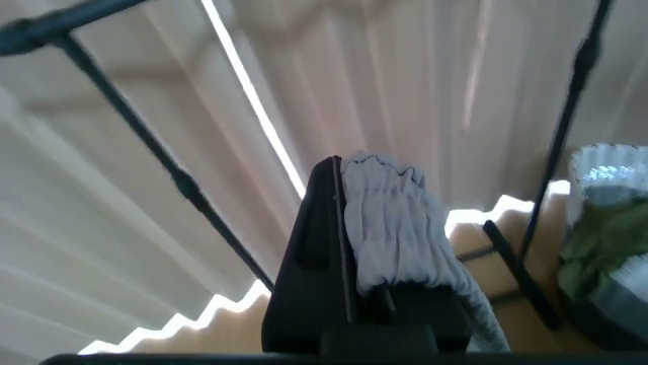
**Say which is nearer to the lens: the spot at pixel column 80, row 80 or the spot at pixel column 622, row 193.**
The spot at pixel column 80, row 80

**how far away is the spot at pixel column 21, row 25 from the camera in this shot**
About 14.4 in

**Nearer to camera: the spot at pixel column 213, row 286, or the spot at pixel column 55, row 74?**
The spot at pixel column 55, row 74

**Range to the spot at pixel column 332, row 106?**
About 29.5 in

